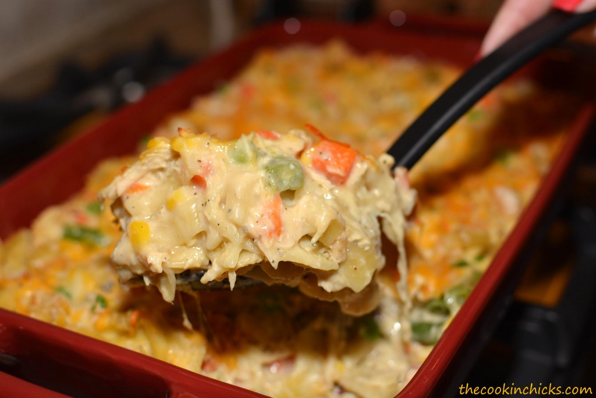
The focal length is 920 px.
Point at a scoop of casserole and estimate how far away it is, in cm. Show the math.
Location: (262, 214)
Opposite edges: (100, 195), (403, 223)
Apparent size = √((403 − 100)² + (223 − 195)²) = 304 px
Physical size ≈ 8.7 cm
Depth = focal length × physical size / apparent size = 920 × 8.7 / 304 = 26.3 cm
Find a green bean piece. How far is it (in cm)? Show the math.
Location: (84, 234)
Opposite edges: (64, 230), (107, 240)
Apparent size = √((107 − 64)² + (240 − 230)²) = 44 px
Physical size ≈ 1.6 cm
Depth = focal length × physical size / apparent size = 920 × 1.6 / 44 = 33.5 cm
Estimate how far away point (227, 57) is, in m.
0.452
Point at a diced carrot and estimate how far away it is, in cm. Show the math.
Location: (333, 160)
Opposite edges: (315, 144), (349, 174)
Apparent size = √((349 − 315)² + (174 − 144)²) = 45 px
Physical size ≈ 1.3 cm
Depth = focal length × physical size / apparent size = 920 × 1.3 / 45 = 26.6 cm
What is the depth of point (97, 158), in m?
0.375
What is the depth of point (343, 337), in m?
0.300
